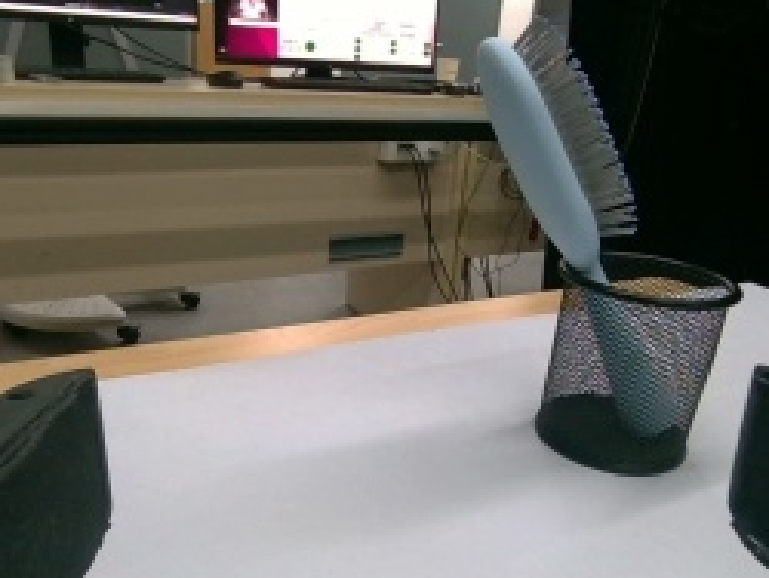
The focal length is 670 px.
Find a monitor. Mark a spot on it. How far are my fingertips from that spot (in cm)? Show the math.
Where the fingertips would meet: pixel (402, 397), depth: about 11.4 cm
Monitor: pixel (324, 29), depth: about 172.7 cm
Ahead = object depth - fingertip depth = 172.7 - 11.4 = 161.3 cm
Right of the fingertips: about -6.4 cm
Down from the fingertips: about -85.0 cm
Total distance = sqrt(ahead^2 + right^2 + down^2) = sqrt(161.3^2 + (-6.4)^2 + (-85.0)^2) = 182.4 cm
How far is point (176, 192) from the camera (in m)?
1.42
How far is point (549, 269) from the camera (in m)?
1.66
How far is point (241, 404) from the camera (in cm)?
40.0
